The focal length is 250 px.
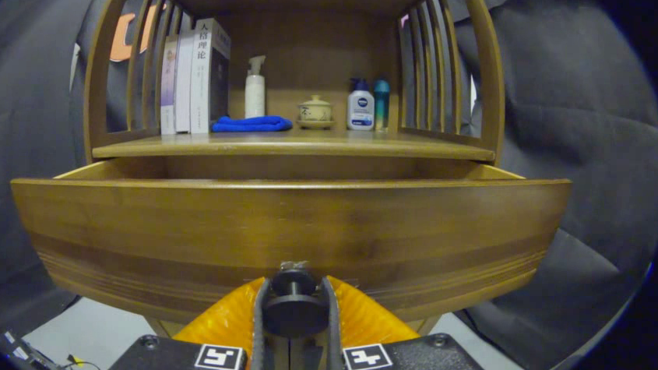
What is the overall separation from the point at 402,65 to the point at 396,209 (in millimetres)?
545

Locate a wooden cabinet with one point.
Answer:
[293,154]

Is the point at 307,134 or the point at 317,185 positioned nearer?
the point at 317,185

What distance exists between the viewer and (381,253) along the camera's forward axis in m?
0.148

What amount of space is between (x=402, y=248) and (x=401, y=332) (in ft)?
0.244

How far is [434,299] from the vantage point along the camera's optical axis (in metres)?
0.167

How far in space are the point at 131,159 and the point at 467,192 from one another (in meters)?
0.370

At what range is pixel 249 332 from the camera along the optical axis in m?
0.080

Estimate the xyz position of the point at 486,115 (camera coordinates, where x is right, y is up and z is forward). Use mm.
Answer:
(220, 106, 281)

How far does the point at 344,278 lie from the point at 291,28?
625mm

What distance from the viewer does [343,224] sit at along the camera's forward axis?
0.454 ft

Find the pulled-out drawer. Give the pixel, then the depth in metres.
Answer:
[290,236], 0.135 metres

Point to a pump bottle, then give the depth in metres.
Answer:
(255, 88), 0.495 metres

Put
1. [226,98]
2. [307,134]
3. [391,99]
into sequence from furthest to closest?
[391,99] → [226,98] → [307,134]

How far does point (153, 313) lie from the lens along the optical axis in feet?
0.442

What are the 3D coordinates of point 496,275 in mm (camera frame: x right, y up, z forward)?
(156, -93, 175)

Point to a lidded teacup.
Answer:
(314, 111)

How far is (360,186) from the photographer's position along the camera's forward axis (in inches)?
5.32

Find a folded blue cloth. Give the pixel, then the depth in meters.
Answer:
(251,124), 0.428 meters

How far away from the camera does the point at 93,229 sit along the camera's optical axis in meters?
0.113

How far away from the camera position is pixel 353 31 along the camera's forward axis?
51.8cm

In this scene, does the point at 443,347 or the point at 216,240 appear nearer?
the point at 443,347
